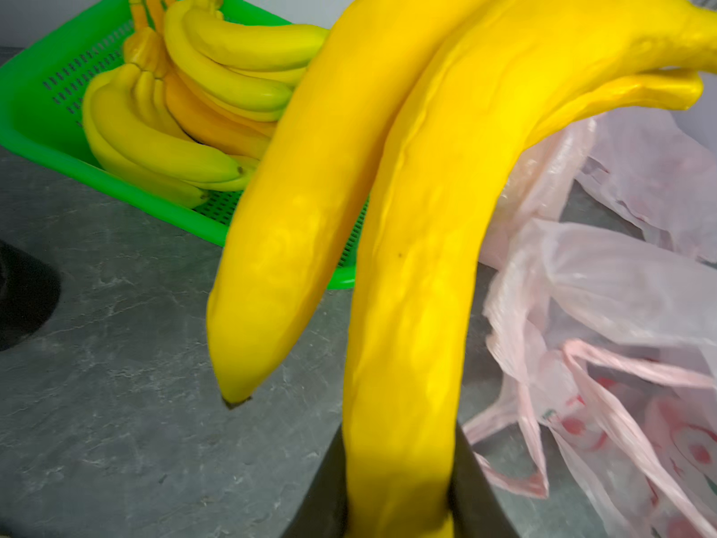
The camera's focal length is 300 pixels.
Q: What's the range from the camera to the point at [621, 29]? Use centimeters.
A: 6.5 centimeters.
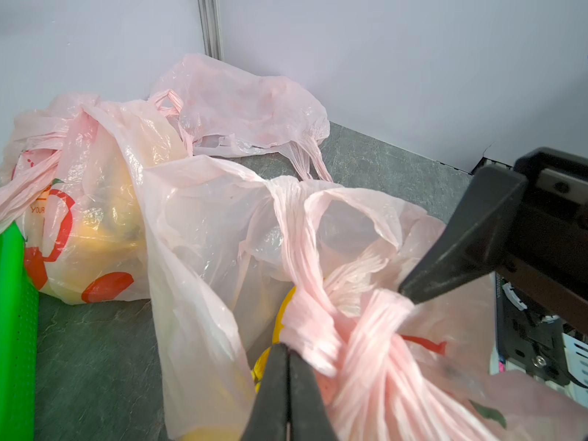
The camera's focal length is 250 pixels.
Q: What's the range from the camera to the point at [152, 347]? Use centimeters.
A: 26.8 centimeters.
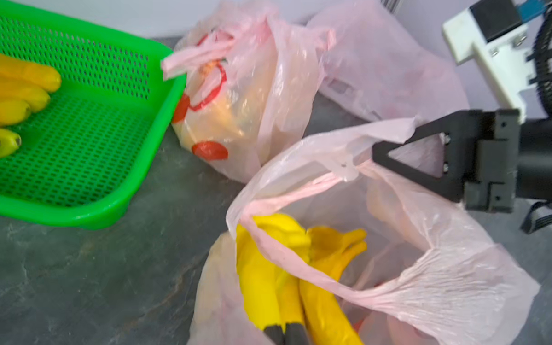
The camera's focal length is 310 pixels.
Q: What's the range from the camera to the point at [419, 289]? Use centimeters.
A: 19.4 centimeters.
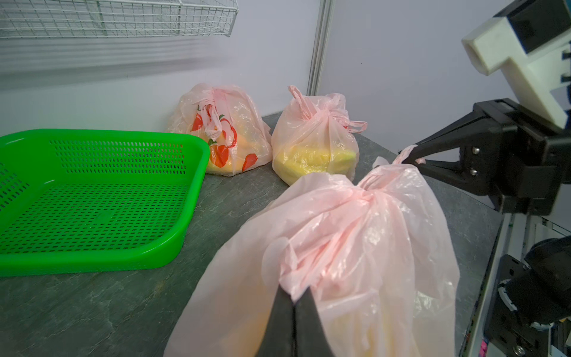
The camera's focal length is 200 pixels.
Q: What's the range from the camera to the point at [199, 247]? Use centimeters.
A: 35.5 centimeters.
